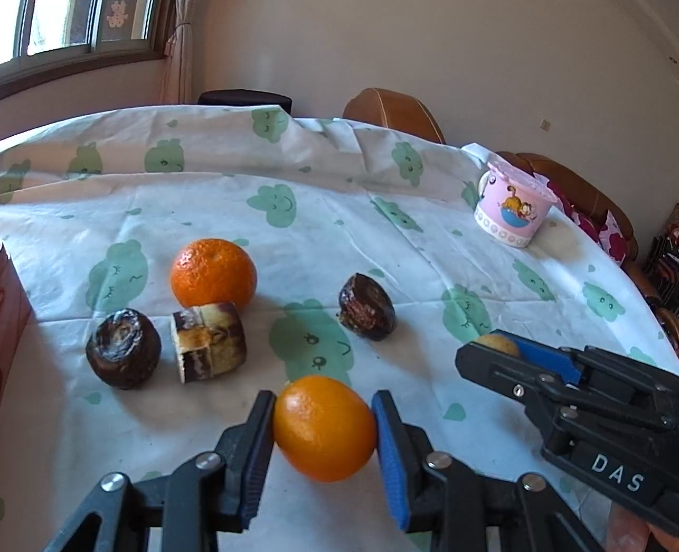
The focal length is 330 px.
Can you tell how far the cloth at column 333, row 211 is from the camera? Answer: Depth: 28.9 cm.
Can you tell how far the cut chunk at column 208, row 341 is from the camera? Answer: Depth: 12.2 cm.
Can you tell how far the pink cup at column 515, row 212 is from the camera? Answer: Depth: 34.8 cm.
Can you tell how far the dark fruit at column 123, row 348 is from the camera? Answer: Depth: 11.2 cm.
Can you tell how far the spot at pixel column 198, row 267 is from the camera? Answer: Depth: 14.9 cm.
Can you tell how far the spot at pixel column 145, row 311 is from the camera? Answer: Depth: 15.4 cm.
